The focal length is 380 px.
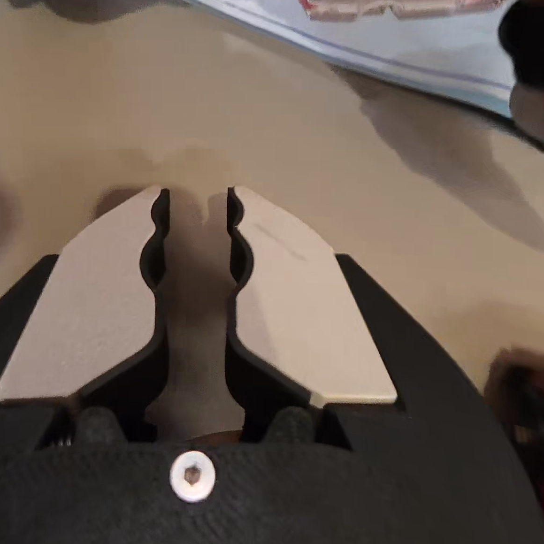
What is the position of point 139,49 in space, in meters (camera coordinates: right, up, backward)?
(-0.068, 0.114, -0.170)

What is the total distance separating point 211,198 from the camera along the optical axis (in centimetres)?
16.7

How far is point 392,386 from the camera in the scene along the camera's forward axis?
2.89 inches

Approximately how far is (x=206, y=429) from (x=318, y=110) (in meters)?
0.15

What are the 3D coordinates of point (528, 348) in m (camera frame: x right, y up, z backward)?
(0.098, -0.027, -0.179)

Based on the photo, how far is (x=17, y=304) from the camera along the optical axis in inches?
2.90

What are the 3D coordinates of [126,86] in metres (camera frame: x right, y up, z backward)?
(-0.073, 0.093, -0.167)

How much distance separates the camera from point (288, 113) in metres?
0.18

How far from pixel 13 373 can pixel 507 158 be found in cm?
21.0

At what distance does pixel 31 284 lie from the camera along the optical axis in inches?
3.08

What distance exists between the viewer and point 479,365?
175 millimetres

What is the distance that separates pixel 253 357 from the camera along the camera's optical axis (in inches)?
2.89

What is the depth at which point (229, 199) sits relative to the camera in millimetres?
117

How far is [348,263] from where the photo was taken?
98 mm
